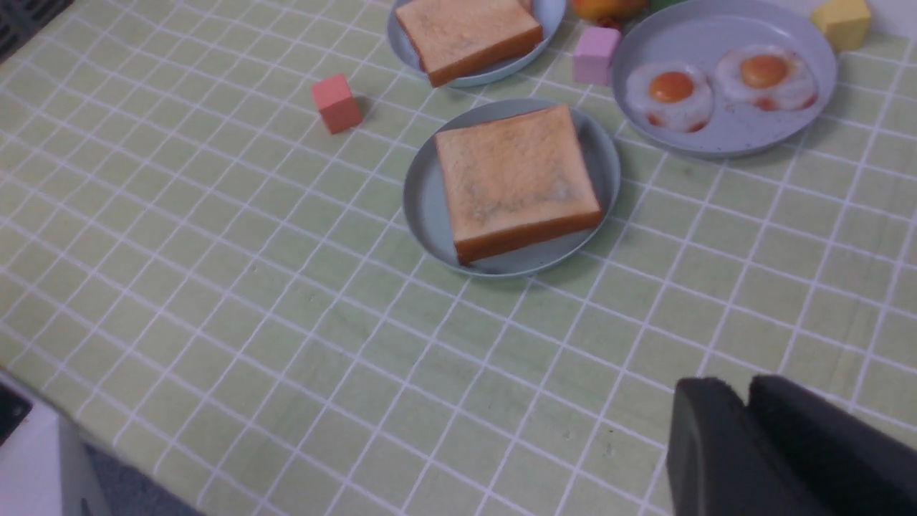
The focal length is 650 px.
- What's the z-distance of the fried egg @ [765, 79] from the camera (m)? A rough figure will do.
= 0.58
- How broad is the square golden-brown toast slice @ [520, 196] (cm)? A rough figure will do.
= 12
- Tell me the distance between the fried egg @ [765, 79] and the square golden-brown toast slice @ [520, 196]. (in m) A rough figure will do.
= 0.25
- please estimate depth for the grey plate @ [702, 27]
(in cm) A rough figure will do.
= 63
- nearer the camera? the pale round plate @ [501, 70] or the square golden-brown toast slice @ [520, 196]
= square golden-brown toast slice
